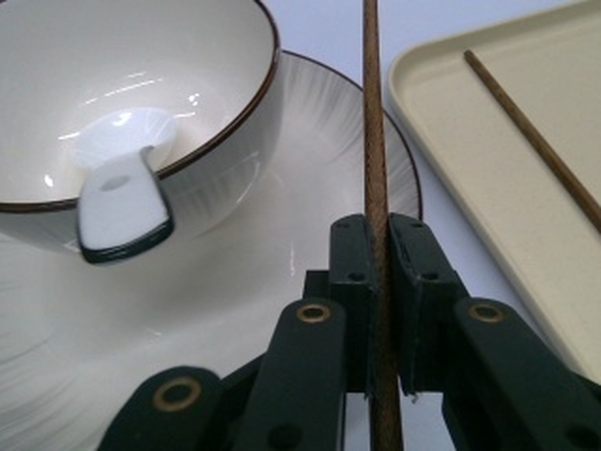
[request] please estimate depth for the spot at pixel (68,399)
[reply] 14.1 cm.
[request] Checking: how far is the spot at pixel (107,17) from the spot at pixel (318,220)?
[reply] 11.7 cm.
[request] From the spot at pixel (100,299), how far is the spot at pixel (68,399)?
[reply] 3.6 cm.
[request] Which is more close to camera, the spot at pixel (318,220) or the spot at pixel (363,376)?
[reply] The spot at pixel (363,376).
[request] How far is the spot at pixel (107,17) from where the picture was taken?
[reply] 16.9 cm.
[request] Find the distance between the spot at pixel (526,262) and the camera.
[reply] 15.9 cm.
